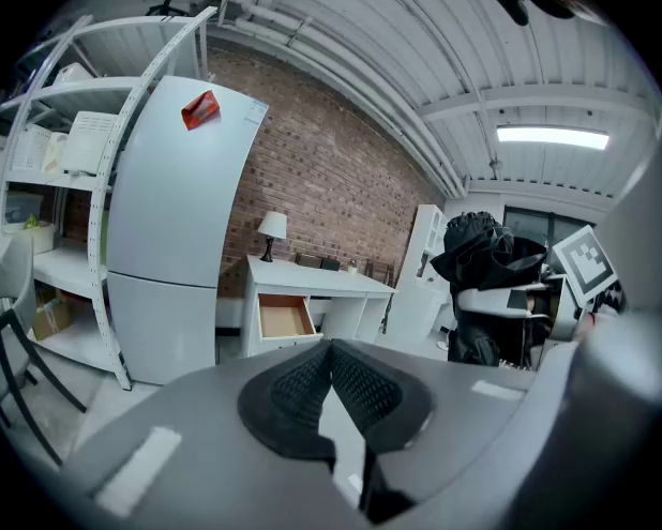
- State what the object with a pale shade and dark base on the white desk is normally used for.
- It is normally used to light up the area around it.
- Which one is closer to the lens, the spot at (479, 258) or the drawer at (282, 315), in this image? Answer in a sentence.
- The spot at (479, 258) is the nearer one.
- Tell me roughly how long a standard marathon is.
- About 42 kilometres
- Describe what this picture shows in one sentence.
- A wide-angle view past a gripper shows a room with a brick wall, a tall pale fridge, white shelving, and a white desk with an open drawer and a lamp.
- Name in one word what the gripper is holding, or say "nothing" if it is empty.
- Nothing
